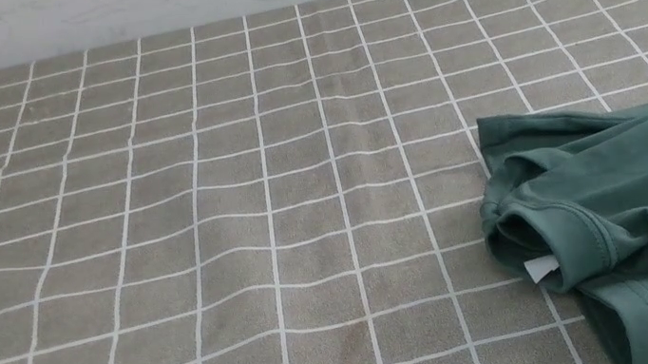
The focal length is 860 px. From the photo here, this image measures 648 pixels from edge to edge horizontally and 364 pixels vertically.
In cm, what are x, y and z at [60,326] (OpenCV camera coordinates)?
(-15.3, 8.5, 51.9)

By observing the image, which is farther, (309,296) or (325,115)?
(325,115)

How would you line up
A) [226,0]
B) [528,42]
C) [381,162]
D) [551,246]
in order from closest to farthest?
[551,246] → [381,162] → [528,42] → [226,0]

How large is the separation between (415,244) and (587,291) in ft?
0.402

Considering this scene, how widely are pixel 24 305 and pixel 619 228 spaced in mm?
352

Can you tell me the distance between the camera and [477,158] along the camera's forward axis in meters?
0.561

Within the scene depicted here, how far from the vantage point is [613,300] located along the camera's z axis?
382 mm

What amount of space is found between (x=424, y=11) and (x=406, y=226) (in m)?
0.288

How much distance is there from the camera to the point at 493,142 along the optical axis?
544mm

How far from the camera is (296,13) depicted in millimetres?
797

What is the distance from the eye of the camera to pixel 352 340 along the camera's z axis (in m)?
0.455

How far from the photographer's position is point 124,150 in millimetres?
665

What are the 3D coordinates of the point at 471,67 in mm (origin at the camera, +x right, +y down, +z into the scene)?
(113, -89, 658)

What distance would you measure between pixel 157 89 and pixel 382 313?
348 mm

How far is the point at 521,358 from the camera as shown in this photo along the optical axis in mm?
417

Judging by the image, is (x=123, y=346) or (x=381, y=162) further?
(x=381, y=162)

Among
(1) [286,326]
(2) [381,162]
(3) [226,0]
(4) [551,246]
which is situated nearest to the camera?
(4) [551,246]

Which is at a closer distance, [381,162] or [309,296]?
[309,296]

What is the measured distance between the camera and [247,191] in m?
0.589

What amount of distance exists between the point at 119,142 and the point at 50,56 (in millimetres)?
198

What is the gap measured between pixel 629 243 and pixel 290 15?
0.472m

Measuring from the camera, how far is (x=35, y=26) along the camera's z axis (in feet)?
2.721

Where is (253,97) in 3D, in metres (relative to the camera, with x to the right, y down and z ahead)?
(-0.055, -0.066, 0.691)
